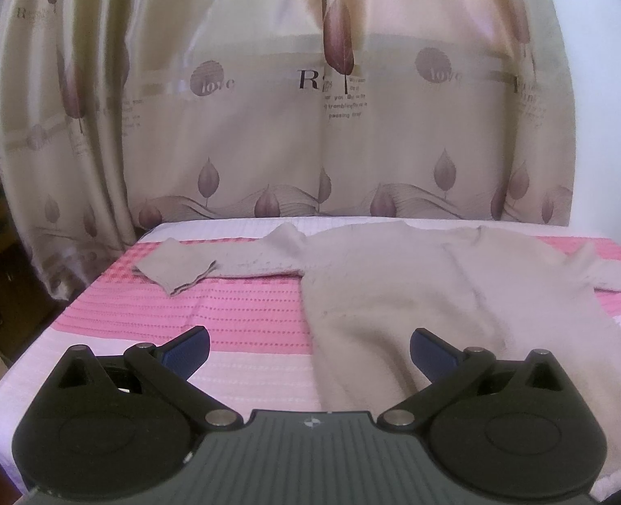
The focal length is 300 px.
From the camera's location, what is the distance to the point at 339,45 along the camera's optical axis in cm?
42.7

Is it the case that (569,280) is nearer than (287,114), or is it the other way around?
(569,280)

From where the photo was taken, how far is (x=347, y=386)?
9.42 inches

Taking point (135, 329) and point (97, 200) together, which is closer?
point (135, 329)

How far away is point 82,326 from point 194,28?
0.574 meters

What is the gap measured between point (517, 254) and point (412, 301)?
0.834 feet

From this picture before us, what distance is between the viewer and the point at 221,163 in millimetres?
611

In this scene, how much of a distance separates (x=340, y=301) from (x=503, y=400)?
299 millimetres

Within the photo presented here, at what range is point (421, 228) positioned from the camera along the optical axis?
21.76 inches

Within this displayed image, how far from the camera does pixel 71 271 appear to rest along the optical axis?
729 millimetres

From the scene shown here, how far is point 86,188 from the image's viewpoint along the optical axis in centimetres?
56.0

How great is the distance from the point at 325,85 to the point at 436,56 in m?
0.244

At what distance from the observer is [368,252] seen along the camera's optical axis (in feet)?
1.529

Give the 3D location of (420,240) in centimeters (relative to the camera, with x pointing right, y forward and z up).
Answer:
(19.2, 50.0, 2.1)

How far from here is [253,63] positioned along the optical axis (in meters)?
0.507

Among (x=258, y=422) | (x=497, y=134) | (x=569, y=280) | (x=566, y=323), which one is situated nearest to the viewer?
(x=258, y=422)

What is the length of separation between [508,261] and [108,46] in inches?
34.60

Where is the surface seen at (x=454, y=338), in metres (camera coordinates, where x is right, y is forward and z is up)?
(0.150, 0.279, -0.089)

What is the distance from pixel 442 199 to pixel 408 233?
0.521 ft

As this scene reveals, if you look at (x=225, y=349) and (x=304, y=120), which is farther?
(x=304, y=120)

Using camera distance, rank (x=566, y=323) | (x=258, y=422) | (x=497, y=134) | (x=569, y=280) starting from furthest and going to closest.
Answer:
(x=497, y=134) > (x=569, y=280) > (x=566, y=323) > (x=258, y=422)

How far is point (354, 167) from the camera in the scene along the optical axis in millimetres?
586

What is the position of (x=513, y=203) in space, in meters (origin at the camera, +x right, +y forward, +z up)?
(0.464, 0.568, 0.114)
